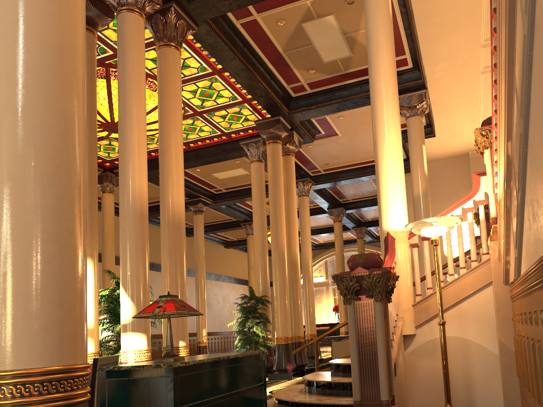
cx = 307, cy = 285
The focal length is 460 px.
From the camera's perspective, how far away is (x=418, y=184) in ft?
31.7

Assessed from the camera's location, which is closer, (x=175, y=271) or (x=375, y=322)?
(x=375, y=322)

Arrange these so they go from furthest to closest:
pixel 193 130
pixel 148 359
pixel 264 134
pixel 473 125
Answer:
pixel 473 125
pixel 193 130
pixel 264 134
pixel 148 359

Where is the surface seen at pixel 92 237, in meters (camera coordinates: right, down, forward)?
(-2.87, -0.64, 6.12)

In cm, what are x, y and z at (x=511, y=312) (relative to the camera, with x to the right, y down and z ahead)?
(219, 29, 493)

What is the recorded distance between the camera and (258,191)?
37.8 feet

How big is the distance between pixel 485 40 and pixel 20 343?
974cm

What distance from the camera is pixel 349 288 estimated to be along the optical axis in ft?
12.1

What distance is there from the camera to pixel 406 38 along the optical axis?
840cm

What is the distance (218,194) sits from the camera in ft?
54.6

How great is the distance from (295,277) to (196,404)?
27.2ft

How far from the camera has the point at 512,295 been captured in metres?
4.67

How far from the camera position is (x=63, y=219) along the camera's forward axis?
1743 millimetres

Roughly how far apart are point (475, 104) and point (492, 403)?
8.82 metres

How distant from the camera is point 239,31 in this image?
7.88m

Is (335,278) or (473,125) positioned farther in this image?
(473,125)

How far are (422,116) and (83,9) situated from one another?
8930mm

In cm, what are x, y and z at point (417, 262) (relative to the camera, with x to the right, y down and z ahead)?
(130, -28, 548)

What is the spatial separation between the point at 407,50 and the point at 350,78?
135cm

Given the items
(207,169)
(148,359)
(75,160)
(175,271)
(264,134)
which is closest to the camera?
(75,160)

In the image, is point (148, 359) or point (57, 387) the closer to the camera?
point (57, 387)

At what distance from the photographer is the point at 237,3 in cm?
683

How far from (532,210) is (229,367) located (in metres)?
2.25
